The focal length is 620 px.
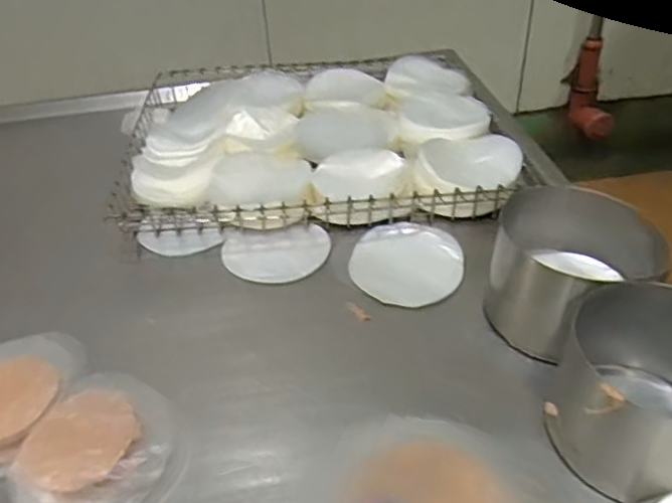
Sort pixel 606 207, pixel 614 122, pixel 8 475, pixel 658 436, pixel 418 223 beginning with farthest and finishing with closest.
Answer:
1. pixel 614 122
2. pixel 418 223
3. pixel 606 207
4. pixel 8 475
5. pixel 658 436

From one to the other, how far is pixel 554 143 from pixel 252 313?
2.012 m

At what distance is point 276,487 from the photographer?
19.12 inches

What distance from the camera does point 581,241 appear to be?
1.995 ft

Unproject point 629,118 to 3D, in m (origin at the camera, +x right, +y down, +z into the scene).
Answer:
(1.094, -0.497, 2.304)

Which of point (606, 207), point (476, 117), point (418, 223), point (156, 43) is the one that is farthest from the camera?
point (156, 43)

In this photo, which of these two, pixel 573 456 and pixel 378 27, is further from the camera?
pixel 378 27

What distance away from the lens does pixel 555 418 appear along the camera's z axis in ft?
1.646

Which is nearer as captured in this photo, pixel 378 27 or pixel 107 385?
pixel 107 385

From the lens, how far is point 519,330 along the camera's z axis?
59.5 centimetres

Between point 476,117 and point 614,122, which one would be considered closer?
point 476,117

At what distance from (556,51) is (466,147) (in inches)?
62.65

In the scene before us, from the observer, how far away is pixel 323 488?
48.5cm

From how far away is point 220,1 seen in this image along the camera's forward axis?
80.29 inches

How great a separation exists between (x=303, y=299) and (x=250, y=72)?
52.5cm

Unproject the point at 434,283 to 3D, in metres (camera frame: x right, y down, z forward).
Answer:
(0.105, 0.034, 0.663)

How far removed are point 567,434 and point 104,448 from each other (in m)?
0.372

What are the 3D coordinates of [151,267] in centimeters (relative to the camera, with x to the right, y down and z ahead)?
(-21.8, 1.8, 73.1)

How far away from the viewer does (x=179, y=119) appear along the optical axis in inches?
38.47

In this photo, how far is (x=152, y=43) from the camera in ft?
6.632

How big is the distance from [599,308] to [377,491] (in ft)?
0.856

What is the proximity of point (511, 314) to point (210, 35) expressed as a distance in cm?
178.6

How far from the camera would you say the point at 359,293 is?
25.94 inches
